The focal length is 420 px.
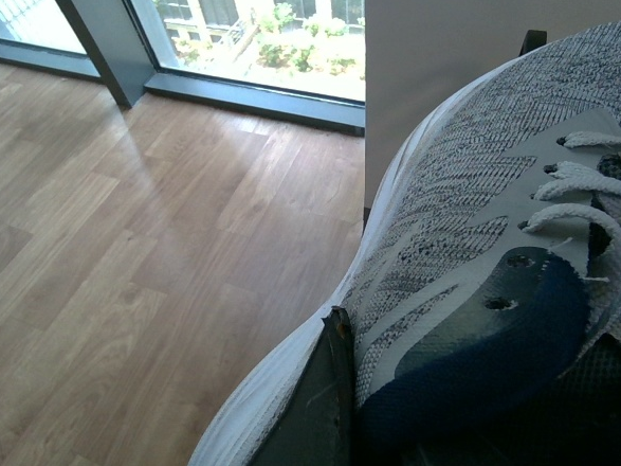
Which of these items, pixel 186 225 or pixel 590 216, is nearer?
pixel 590 216

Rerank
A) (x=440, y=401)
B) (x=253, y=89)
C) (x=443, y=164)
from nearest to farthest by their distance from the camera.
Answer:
(x=440, y=401) < (x=443, y=164) < (x=253, y=89)

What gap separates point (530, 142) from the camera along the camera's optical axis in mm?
108

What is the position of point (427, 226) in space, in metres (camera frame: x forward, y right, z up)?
(0.099, 0.028, 0.002)

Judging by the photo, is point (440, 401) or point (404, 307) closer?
point (440, 401)

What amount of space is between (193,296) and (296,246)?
0.276 m

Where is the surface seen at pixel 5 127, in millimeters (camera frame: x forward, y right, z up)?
(1532, -1109, 383)

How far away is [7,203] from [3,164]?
206mm

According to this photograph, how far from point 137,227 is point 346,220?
57.4cm

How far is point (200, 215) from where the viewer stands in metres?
1.162

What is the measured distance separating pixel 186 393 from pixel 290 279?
0.331 metres

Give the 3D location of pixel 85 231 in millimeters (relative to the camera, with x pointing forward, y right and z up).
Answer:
(1178, -628, 4)

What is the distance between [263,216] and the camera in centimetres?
113.2

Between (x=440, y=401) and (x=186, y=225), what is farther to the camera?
(x=186, y=225)

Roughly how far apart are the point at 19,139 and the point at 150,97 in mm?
471

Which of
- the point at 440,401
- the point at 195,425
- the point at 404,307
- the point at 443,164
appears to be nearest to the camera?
the point at 440,401

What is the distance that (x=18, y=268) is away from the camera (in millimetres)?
1124

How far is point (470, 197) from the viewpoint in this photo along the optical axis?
0.326 feet

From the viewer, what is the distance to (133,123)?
4.801 feet

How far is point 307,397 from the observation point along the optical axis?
0.229 feet

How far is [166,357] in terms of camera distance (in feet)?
3.024

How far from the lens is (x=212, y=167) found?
50.22 inches

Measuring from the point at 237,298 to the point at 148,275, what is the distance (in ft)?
0.817
